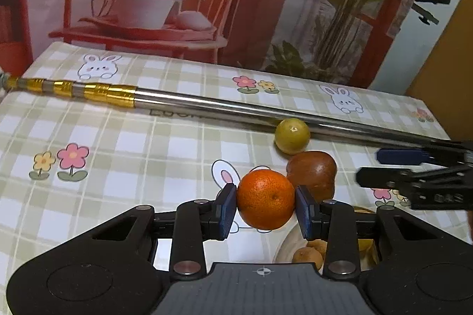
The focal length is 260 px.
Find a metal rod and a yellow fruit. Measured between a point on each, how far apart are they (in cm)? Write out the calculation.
Metal rod: pixel (129, 96), depth ≈ 31.7 cm
Yellow fruit: pixel (291, 133), depth ≈ 33.7 cm
Offset across the image ≈ 22.0 cm
Depth offset = 33.7 − 31.7 = 2.0 cm
Total distance = √(offset across the image² + depth offset²) = √(22.0² + 2.0²) = 22.1 cm
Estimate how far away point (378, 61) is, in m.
0.780
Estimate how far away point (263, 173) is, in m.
0.153
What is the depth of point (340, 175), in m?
0.357
